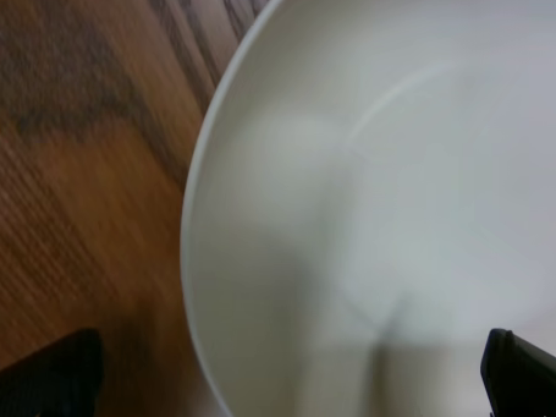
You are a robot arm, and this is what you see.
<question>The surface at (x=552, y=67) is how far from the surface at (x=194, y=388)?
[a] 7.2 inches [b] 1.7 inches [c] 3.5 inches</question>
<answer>[a] 7.2 inches</answer>
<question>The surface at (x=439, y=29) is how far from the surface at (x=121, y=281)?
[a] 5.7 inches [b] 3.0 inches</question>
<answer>[a] 5.7 inches</answer>
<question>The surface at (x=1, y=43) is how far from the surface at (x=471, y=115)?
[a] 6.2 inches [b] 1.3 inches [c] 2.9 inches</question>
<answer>[a] 6.2 inches</answer>
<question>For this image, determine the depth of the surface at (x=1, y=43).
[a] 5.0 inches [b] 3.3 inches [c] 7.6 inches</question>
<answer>[a] 5.0 inches</answer>
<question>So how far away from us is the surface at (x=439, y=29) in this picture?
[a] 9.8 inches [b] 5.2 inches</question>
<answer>[b] 5.2 inches</answer>
